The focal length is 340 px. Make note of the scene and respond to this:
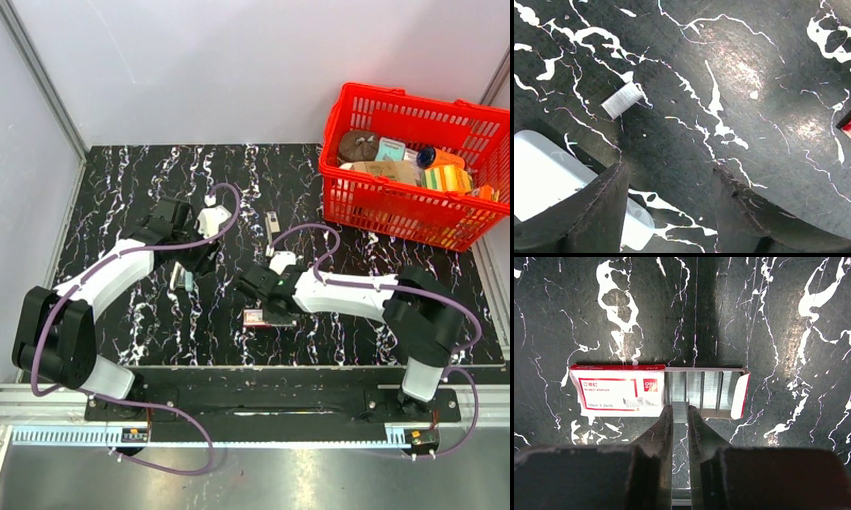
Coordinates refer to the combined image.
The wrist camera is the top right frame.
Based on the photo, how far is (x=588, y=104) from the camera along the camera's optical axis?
220mm

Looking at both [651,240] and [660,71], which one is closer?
[660,71]

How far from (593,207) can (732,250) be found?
4.6 cm

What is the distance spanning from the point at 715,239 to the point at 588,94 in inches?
5.24

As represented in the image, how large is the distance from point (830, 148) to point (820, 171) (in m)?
0.017

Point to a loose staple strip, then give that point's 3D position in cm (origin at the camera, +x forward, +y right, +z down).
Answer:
[622,100], at (22.0, -3.9, -1.7)

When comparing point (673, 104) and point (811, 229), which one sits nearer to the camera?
point (811, 229)

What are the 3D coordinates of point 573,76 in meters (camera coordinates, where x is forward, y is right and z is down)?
(0.216, -0.069, -0.032)

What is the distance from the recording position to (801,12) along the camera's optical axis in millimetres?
218

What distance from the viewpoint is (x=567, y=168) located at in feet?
0.661

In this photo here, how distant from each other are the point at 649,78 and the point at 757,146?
0.085 m

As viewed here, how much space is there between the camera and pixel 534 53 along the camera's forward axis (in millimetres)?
211

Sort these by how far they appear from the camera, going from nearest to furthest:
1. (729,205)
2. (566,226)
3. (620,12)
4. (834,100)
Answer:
(566,226) < (729,205) < (620,12) < (834,100)

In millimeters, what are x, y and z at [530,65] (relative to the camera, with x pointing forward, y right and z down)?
(212, -95, -39)

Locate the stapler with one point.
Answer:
(536, 172)

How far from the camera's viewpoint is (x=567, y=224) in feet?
0.264

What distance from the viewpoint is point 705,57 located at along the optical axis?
0.219 metres

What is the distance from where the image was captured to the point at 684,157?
9.08 inches

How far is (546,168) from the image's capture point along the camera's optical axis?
19.7 centimetres
